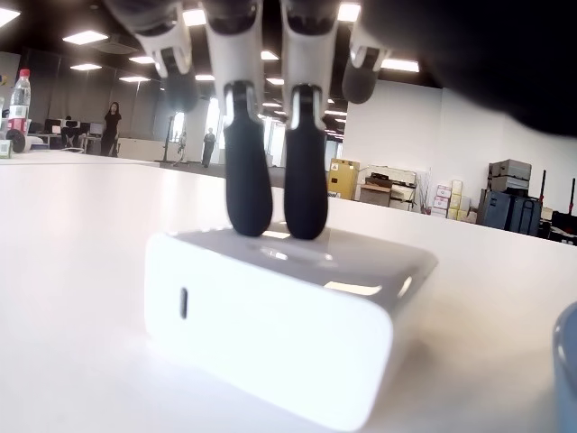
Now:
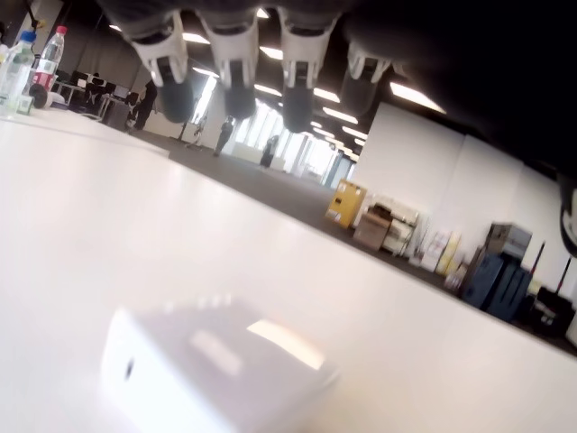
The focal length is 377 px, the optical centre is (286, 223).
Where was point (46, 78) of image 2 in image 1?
[20, 122]
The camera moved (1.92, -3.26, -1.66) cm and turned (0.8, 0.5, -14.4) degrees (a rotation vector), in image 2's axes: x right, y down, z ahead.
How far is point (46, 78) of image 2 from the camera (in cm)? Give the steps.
Match in image 1: (20, 122)
Lens distortion: too large to triangulate
Depth by eye ~ 84.7 cm
